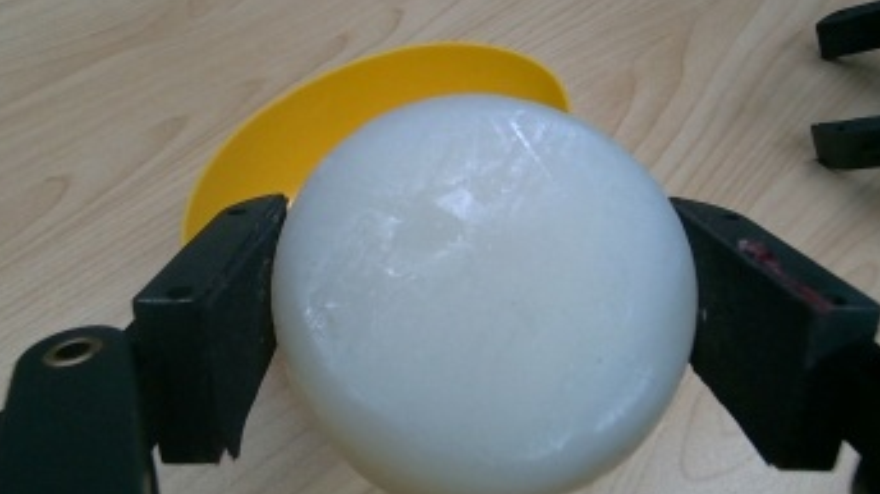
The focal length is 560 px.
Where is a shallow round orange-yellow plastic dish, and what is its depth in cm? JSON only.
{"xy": [262, 165], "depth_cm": 17.1}
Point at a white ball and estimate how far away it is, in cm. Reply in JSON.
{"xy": [484, 270], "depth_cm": 7.6}
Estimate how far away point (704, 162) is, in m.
0.243
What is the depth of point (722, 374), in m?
0.082
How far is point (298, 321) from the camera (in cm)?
7.6
